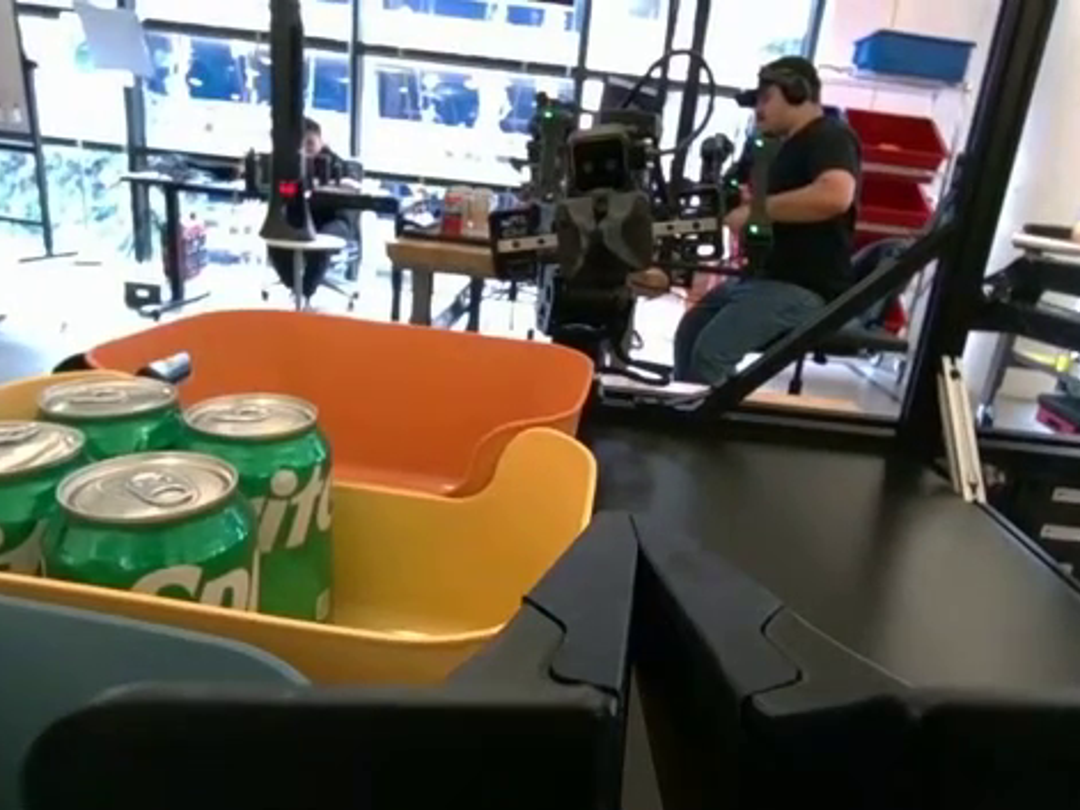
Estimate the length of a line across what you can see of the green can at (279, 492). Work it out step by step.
Physical span: about 11.3 cm
Edge pixels: (236, 395), (331, 609)
Apparent span = sqrt((331 - 236)^2 + (609 - 395)^2) = 234 px
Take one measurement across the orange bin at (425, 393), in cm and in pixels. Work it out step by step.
Physical span: about 27.4 cm
Edge pixels: (93, 366), (573, 429)
Apparent span = sqrt((573 - 93)^2 + (429 - 366)^2) = 484 px
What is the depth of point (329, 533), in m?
0.347
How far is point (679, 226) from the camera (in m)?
0.597
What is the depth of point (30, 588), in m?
0.198
